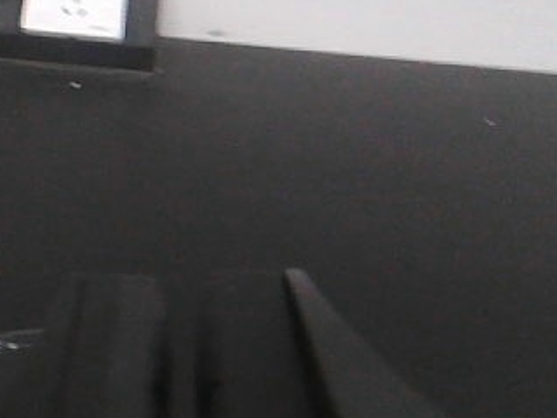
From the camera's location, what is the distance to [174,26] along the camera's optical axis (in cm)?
77.9

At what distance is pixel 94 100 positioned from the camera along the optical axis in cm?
65.2

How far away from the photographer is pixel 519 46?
82.2 centimetres

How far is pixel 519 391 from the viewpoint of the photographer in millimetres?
452

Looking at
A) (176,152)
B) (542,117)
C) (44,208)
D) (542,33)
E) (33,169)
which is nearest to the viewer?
(44,208)

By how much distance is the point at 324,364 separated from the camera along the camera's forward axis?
3.76 inches

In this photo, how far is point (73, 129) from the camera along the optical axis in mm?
608

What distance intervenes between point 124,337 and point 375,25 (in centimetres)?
73.0

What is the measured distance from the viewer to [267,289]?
114mm

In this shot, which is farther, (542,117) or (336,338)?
(542,117)

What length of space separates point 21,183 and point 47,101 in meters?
0.121

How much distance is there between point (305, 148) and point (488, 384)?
0.785 ft

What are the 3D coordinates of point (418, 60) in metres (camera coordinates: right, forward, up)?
(0.132, 0.819, 0.141)

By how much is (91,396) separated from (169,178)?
1.595 feet

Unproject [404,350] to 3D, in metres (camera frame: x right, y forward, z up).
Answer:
(0.063, 0.461, -0.071)

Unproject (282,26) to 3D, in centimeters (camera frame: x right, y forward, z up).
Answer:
(0.5, 79.0, 16.9)

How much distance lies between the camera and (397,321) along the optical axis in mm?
481

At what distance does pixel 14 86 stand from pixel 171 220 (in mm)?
213

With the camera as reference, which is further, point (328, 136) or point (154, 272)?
point (328, 136)

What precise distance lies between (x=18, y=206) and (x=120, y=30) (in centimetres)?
23.6

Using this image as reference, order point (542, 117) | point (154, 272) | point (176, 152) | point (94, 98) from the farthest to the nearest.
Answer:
point (542, 117), point (94, 98), point (176, 152), point (154, 272)

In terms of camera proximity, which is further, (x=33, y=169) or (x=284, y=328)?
(x=33, y=169)

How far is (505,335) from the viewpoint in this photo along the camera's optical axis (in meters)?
0.488
